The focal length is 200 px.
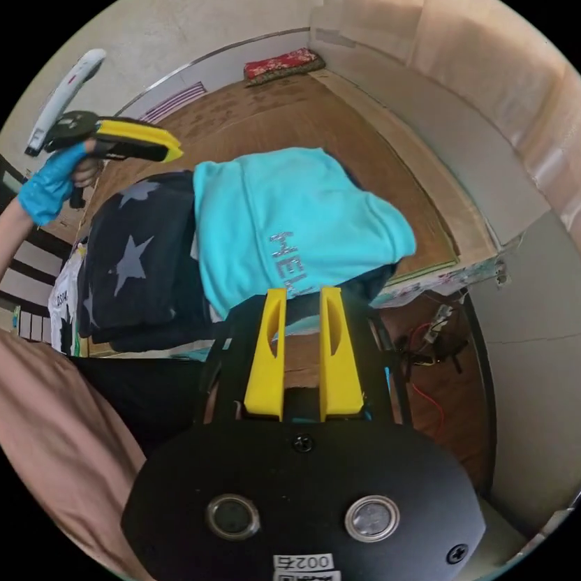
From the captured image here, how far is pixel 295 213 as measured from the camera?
11.34 inches

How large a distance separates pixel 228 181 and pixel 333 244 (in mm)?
218

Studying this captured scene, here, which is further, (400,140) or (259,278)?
(400,140)

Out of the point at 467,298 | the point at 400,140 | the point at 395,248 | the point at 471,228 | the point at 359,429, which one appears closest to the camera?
the point at 359,429

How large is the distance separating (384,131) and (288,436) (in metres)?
0.955

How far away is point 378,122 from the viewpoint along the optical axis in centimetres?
60.6

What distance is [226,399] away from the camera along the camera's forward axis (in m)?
0.061

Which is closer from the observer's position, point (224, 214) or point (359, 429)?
point (359, 429)

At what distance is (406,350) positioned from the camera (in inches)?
36.11

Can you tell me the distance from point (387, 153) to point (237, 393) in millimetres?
822

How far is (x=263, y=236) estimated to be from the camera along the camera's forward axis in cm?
28.8

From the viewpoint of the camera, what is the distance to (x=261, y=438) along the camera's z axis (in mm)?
46

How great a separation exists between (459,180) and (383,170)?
29.9 centimetres

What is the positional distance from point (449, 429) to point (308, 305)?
4.210ft

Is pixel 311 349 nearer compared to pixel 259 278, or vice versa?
pixel 259 278

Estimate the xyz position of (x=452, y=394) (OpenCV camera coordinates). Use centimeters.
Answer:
(92.4, 60.1, 78.8)

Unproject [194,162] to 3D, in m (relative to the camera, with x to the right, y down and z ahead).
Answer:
(-0.502, -0.651, 0.819)

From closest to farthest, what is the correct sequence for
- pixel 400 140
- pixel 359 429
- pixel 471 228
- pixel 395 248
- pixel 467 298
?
pixel 359 429 → pixel 395 248 → pixel 471 228 → pixel 400 140 → pixel 467 298

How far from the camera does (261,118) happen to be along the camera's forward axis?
0.800m

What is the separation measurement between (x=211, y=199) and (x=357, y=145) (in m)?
0.623

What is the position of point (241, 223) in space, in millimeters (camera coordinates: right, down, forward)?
(-79, -107, 298)

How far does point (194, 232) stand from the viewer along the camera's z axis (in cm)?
33.3

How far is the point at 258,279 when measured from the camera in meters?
0.293
